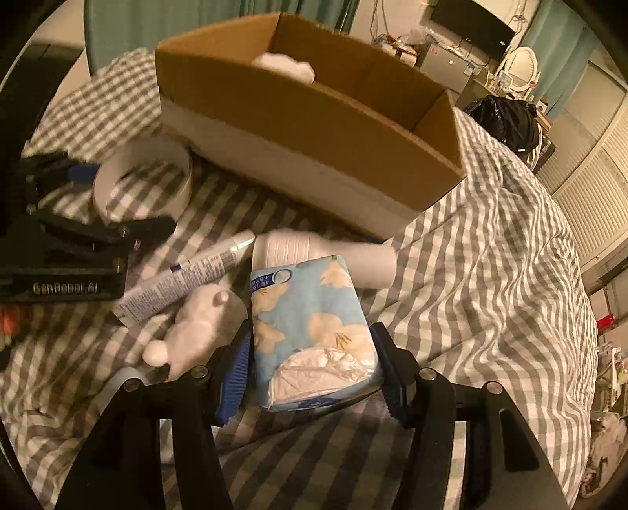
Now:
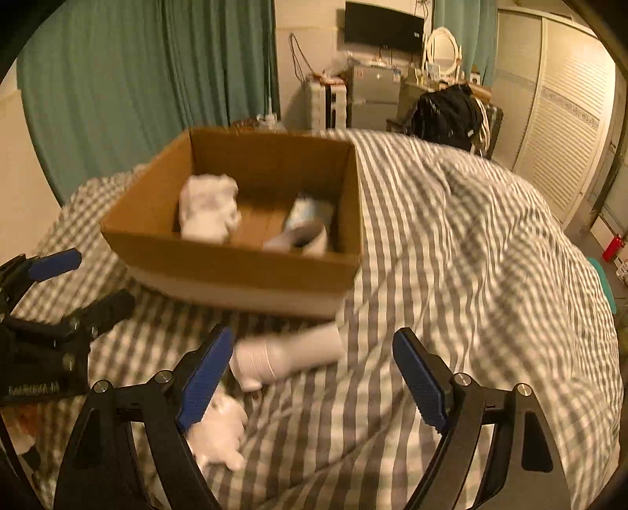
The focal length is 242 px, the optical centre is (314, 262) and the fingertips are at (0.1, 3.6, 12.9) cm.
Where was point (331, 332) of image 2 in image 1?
[386, 254]
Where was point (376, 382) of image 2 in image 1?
[415, 326]
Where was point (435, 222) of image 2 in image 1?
[491, 198]
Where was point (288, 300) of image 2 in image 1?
[350, 198]
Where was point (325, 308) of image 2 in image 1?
[387, 226]
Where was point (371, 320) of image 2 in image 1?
[422, 260]
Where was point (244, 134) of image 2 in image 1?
[339, 34]
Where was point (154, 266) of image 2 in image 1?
[206, 109]
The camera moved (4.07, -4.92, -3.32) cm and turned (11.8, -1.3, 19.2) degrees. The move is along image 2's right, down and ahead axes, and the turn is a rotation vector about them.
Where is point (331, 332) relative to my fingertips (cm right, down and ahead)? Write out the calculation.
In image 1: (386, 254)
Lens distortion: small
Without the rotation = (386, 254) rotated by (-11.8, 1.3, -19.2) degrees = (394, 279)
Shift in x = 394 − 331 = 63 px
Pixels from centre = 394 − 314 = 80 px
Depth = (focal length × move right − pixels from centre × move ahead) ÷ shift = (242 × 4.07 − 80 × (-3.32)) ÷ 63 = (984.94 − (-265.6)) ÷ 63 = 1250.54 ÷ 63 = 19.8 cm
Right of the camera ≈ 1.5 cm
Down from the camera ≈ 5.9 cm
From the fingertips = (right, down, depth) − fingertips = (1.5, 5.9, 19.8) − (0.1, 3.6, 12.9) = (1.4, 2.3, 6.9) cm
Between the fingers? no
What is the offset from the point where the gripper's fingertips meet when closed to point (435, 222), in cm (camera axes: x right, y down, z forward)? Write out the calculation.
In image 1: (491, 198)
Lens distortion: too large to triangulate
Depth by eye ≈ 28.4 cm
Right of the camera ≈ 15.7 cm
Down from the camera ≈ -5.2 cm
From the fingertips = (right, down, depth) − fingertips = (15.7, -5.2, 28.4) − (0.1, 3.6, 12.9) = (15.6, -8.8, 15.5) cm
Between the fingers? no
